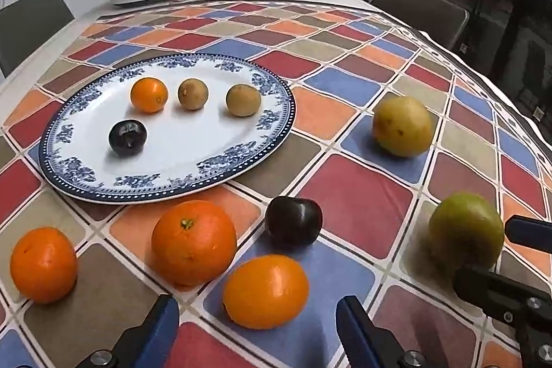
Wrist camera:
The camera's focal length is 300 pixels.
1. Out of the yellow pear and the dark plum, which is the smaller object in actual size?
The dark plum
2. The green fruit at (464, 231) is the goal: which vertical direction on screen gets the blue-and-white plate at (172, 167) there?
Down
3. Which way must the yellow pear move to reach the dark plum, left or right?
Left
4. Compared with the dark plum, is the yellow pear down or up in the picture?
Up
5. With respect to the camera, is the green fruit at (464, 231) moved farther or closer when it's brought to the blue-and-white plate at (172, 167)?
Farther
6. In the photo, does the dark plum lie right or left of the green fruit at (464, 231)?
Left
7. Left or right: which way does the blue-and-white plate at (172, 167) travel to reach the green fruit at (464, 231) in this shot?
Right
